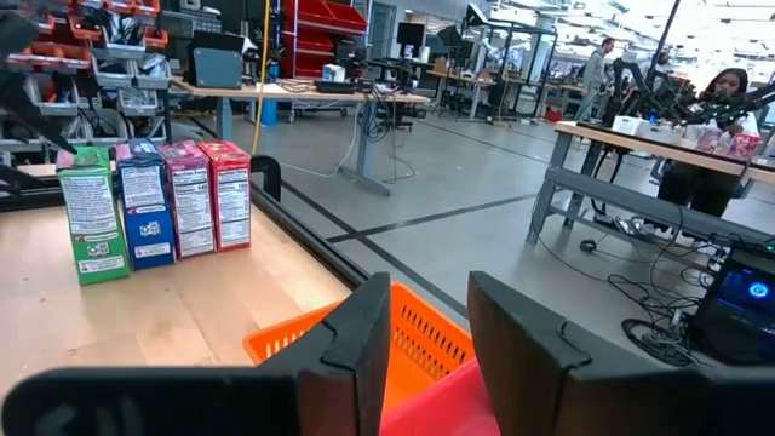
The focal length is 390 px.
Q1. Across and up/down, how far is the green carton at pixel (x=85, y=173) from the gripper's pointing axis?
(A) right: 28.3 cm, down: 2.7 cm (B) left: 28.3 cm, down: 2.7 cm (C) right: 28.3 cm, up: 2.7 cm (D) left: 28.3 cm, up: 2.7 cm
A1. B

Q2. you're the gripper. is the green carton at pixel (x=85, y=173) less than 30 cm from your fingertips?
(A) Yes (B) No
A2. B

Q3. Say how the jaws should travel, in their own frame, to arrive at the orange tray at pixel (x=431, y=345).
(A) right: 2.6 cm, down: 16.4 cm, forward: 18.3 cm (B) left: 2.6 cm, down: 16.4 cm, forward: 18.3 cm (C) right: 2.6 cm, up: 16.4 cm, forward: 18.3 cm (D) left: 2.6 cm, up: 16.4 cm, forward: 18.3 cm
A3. A

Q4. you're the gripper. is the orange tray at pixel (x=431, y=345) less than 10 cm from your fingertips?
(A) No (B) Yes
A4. A

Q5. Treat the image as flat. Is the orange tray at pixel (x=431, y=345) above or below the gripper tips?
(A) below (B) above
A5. A

